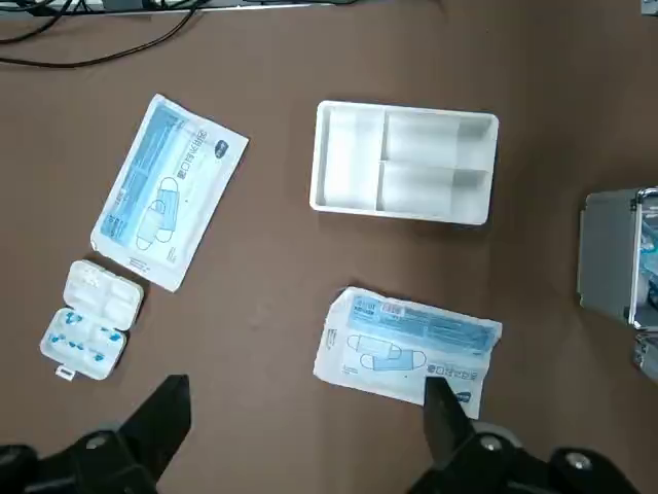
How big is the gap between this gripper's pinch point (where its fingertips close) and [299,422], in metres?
0.480

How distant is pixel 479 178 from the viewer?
1.776 feet

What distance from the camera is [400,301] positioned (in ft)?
1.837

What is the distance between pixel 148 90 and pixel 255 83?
15.4 cm

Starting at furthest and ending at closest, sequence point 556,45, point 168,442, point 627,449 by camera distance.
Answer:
point 627,449, point 556,45, point 168,442

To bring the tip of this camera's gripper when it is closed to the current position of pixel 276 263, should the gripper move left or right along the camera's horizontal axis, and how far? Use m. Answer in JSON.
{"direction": "left", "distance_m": 0.070}

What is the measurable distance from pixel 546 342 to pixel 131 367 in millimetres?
610

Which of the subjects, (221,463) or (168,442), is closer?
(168,442)

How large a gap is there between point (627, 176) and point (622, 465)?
41.4cm

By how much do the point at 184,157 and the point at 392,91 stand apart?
30.4cm

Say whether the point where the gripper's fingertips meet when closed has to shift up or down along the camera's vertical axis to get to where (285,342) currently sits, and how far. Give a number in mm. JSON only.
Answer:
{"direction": "down", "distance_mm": 80}

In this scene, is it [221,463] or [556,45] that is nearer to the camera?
[556,45]

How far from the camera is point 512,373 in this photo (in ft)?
1.869

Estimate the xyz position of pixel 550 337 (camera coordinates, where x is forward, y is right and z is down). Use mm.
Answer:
(564, 313, 120)

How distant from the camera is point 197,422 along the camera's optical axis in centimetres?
59.8

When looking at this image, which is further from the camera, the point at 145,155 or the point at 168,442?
the point at 145,155

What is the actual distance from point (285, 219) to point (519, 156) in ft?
1.105

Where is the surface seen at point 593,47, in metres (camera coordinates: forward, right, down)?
(0.531, 0.353, -0.275)

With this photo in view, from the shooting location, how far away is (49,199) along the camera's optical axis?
58.2 centimetres

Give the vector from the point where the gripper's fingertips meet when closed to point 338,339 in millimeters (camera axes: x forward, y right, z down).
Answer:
(412, 20, 72)

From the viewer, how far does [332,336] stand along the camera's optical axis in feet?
1.868

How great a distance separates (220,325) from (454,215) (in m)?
0.372

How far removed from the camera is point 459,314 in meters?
0.562

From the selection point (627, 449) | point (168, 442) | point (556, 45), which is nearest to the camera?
point (168, 442)

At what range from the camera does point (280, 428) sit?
1.944 ft

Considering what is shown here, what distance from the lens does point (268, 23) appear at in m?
0.549

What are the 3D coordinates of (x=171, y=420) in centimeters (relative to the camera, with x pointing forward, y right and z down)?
(12.4, -5.0, 5.2)
